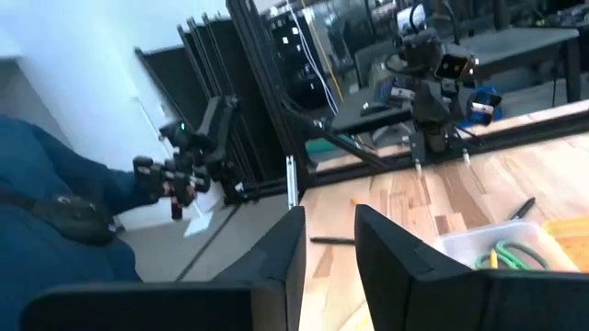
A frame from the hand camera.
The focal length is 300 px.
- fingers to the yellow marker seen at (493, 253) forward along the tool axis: 233mm
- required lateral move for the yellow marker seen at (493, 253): right
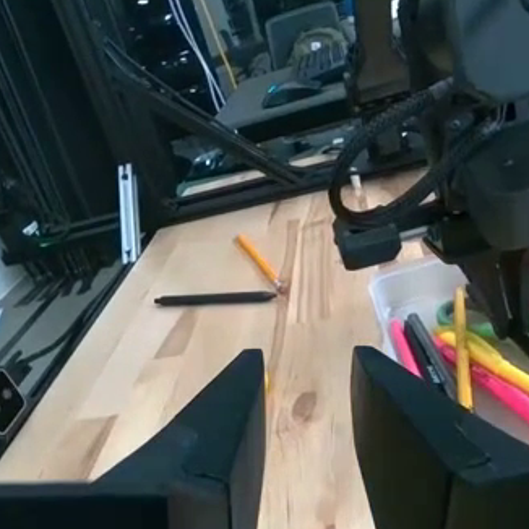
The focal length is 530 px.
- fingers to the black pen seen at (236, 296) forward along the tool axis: 396mm
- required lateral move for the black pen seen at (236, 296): left
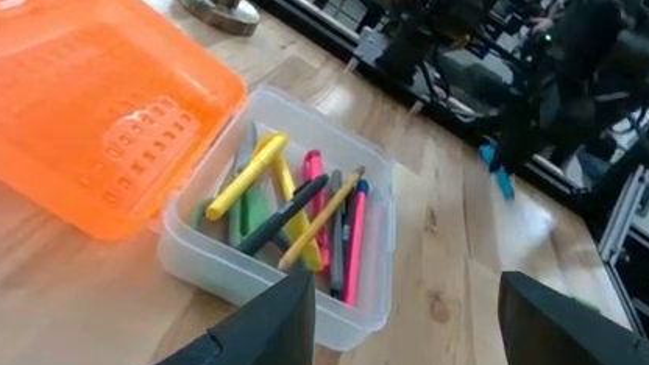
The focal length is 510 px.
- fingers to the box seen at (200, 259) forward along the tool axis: 130mm
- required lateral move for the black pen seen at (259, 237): left
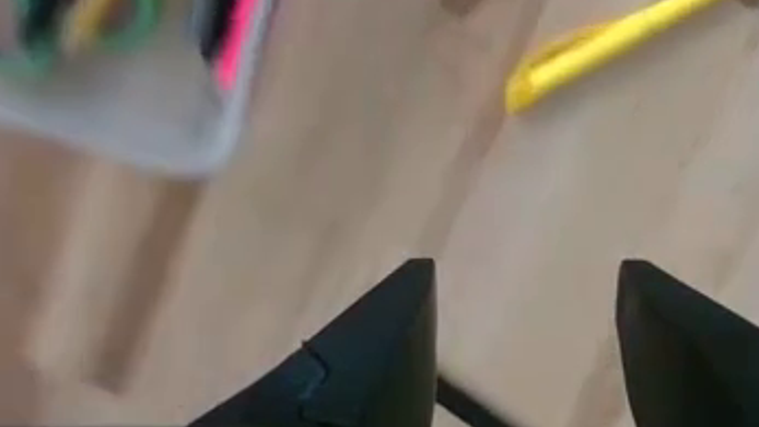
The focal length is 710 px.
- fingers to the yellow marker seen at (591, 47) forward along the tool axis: 179mm
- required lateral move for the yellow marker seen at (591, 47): right
